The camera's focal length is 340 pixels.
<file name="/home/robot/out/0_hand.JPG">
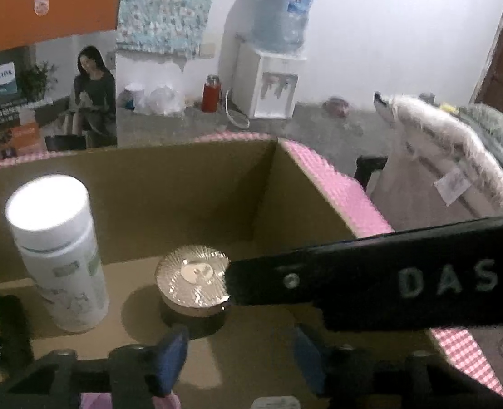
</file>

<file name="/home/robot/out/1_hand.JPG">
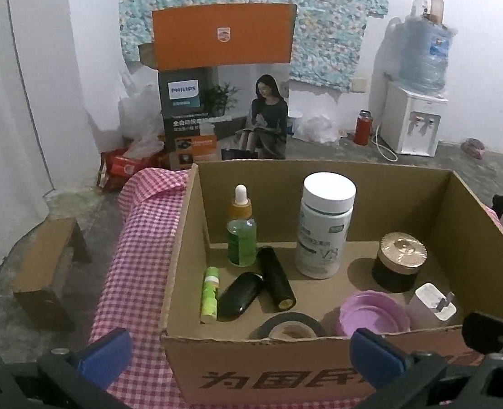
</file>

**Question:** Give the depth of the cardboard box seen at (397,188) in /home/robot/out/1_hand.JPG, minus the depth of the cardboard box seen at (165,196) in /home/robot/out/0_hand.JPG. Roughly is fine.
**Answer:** 12 centimetres

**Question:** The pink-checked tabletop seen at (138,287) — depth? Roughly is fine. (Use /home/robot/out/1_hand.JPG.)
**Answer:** ~36 centimetres

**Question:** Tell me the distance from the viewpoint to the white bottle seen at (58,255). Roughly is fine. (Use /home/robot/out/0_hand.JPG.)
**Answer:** ~17 centimetres

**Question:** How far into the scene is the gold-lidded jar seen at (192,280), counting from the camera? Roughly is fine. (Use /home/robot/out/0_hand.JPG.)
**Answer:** ~23 centimetres

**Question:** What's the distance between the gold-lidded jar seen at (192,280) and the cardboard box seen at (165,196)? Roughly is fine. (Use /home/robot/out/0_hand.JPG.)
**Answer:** ~7 centimetres

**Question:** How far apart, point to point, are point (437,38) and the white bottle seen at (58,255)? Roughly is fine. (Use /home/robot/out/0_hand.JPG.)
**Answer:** ~266 centimetres

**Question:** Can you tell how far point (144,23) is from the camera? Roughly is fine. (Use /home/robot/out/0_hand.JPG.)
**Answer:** ~141 centimetres

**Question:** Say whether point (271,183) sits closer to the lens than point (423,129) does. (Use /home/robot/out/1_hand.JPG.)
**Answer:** yes

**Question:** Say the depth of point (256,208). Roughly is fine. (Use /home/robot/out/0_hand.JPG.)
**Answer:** ~30 centimetres

